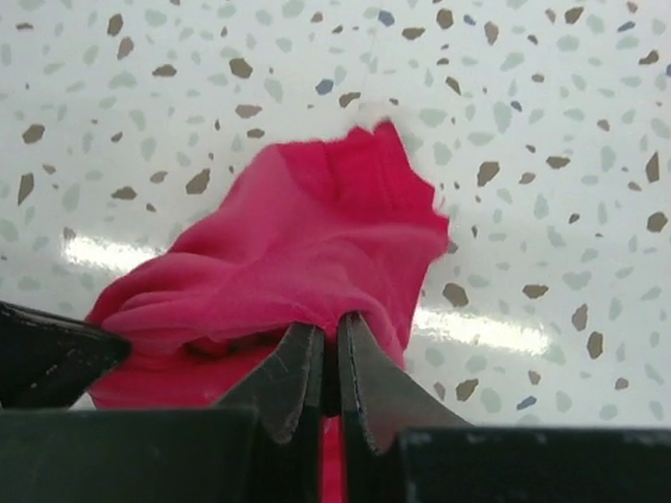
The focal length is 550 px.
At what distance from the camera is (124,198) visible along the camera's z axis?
0.429 meters

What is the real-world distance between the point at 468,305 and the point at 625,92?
227mm

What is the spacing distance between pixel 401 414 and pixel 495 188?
1.266 ft

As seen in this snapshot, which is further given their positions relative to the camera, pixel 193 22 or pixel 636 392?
pixel 193 22

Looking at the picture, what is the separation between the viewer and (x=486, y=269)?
0.426 metres

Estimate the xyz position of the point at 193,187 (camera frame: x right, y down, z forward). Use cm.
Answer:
(-11.2, -5.1, 43.2)

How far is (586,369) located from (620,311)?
5.3 centimetres

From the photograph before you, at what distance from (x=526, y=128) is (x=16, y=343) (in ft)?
1.273

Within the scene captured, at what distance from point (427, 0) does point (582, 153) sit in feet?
0.601

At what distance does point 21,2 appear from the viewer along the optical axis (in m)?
0.457

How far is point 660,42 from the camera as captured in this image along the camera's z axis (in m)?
0.462

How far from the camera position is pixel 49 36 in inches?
17.80

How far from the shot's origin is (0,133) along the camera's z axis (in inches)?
17.18

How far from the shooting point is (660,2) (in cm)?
46.9

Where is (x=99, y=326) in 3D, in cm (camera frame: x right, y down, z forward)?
(-13.1, 4.2, 30.3)

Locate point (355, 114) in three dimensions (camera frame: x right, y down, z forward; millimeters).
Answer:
(16, -111, 445)

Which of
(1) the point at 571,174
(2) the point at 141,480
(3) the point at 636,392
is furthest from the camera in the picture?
(1) the point at 571,174

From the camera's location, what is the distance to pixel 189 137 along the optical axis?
0.439 meters

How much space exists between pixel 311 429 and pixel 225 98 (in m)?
0.409

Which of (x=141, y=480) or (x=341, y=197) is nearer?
(x=141, y=480)

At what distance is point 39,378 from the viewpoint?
257mm

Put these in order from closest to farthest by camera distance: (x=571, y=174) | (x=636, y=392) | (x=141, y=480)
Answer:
(x=141, y=480)
(x=636, y=392)
(x=571, y=174)

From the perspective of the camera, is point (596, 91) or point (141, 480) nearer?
point (141, 480)
